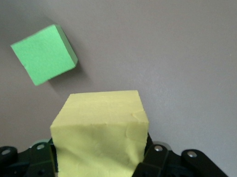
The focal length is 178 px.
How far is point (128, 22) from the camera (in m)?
0.291
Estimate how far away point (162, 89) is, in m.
0.323
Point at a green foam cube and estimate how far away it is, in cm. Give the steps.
Position in the image: (44, 53)
Endpoints: (34, 34), (56, 76)
Apparent size = √((56 - 34)² + (76 - 34)²) = 47 px
Physical size ≈ 5.9 cm
Depth = focal length × physical size / apparent size = 178 × 5.9 / 47 = 22.3 cm
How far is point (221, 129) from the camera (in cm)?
36.0
